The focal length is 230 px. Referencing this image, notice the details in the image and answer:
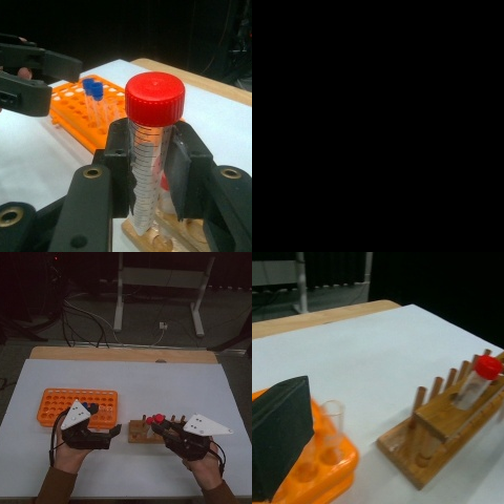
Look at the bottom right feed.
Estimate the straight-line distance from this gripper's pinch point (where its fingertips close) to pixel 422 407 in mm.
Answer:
86

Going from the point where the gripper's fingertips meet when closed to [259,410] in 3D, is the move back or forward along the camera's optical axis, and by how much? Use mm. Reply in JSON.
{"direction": "back", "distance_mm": 45}

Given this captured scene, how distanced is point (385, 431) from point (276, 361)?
201mm

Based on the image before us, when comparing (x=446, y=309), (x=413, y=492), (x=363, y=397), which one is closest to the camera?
(x=413, y=492)

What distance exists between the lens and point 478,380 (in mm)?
180

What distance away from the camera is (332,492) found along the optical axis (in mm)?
191

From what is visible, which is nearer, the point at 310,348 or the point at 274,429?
the point at 274,429

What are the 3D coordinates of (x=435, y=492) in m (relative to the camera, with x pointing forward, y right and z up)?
(0.223, 0.057, -0.115)

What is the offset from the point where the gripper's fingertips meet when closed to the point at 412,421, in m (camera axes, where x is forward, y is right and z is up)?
(0.148, 0.022, -0.042)

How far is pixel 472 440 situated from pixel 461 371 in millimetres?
90

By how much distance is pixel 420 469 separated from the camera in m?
0.225

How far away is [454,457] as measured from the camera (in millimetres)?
259

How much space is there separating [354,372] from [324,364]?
1.90 inches

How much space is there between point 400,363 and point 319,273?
2.203 metres

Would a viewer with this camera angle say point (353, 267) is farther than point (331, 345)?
Yes

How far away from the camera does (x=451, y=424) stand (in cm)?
18.2

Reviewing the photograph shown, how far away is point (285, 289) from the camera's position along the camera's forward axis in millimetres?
2138

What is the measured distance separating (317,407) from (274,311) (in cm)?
186.0

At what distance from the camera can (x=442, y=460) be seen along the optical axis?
0.777 ft

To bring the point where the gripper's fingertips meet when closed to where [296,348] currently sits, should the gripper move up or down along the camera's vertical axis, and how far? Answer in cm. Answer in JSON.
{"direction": "up", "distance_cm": 5.6}

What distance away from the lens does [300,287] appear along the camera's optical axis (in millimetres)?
1720

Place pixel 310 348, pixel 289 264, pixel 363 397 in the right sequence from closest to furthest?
pixel 363 397, pixel 310 348, pixel 289 264

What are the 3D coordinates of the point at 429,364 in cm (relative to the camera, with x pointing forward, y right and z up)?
(40.8, 9.5, 2.4)

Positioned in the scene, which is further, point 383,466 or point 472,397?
point 383,466

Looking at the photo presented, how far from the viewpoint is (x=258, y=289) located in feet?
6.589

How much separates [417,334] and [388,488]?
0.350 m

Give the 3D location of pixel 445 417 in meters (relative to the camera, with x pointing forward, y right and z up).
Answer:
(0.188, 0.057, -0.033)
